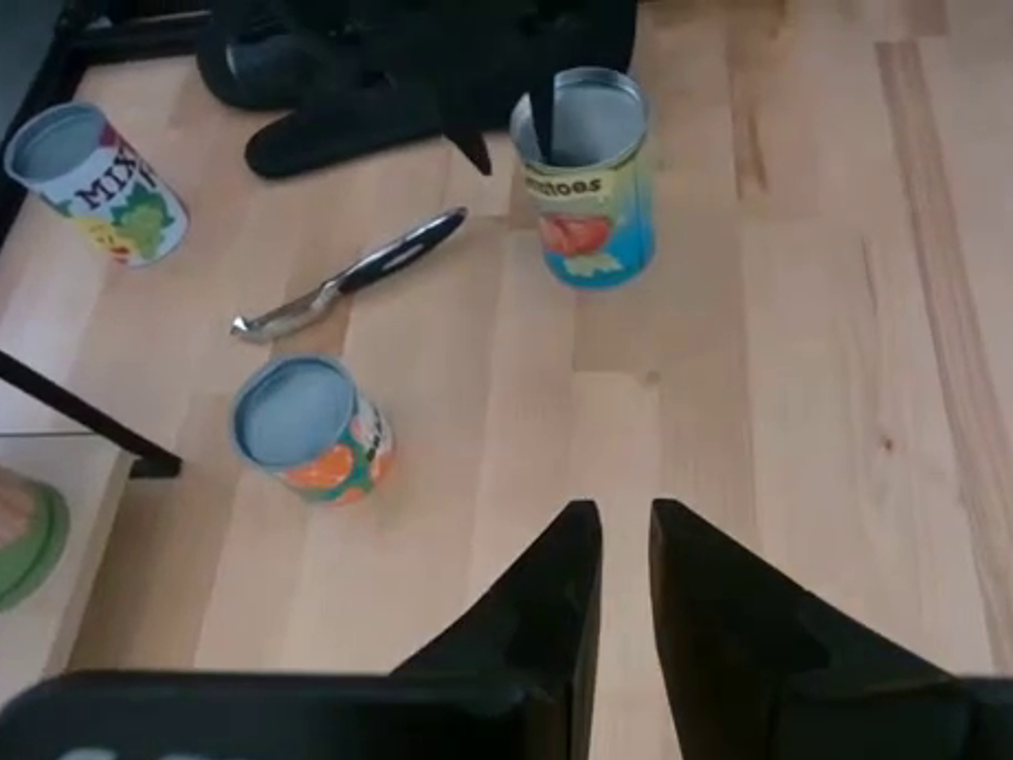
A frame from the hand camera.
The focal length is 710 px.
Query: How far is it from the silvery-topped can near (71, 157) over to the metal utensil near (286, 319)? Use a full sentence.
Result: A string stretched from the silvery-topped can near (71, 157) to the metal utensil near (286, 319) would measure 158mm.
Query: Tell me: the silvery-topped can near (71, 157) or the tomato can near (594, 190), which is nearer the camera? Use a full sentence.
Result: Checking the silvery-topped can near (71, 157) against the tomato can near (594, 190), the one with less depth is the tomato can.
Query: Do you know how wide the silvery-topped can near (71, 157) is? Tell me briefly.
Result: Edge to edge, the silvery-topped can near (71, 157) spans 59mm.
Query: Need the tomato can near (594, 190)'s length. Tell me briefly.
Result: Physically, the tomato can near (594, 190) is about 113mm in length.
